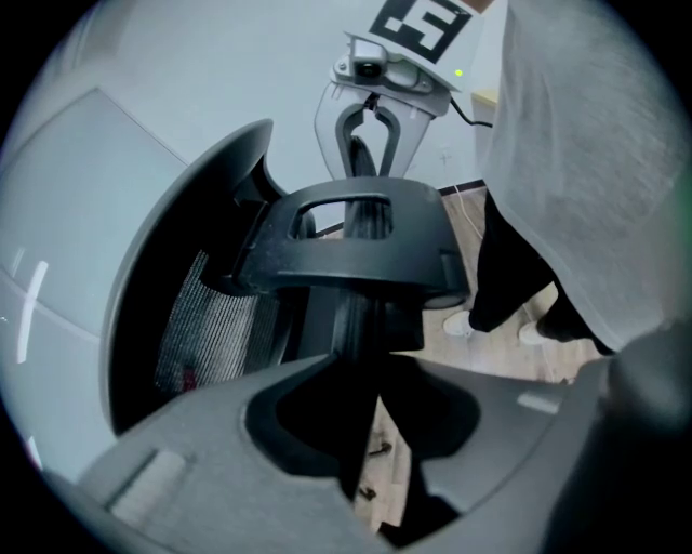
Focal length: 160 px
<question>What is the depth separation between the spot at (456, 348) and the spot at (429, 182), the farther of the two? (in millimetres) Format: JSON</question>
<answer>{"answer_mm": 349}</answer>
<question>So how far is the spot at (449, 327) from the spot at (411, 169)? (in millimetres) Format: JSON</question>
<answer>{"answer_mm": 1155}</answer>
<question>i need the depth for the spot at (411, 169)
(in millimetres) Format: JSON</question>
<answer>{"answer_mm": 1078}</answer>
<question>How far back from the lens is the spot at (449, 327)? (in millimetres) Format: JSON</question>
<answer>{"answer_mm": 847}</answer>
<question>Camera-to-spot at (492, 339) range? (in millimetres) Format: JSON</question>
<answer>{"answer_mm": 702}</answer>
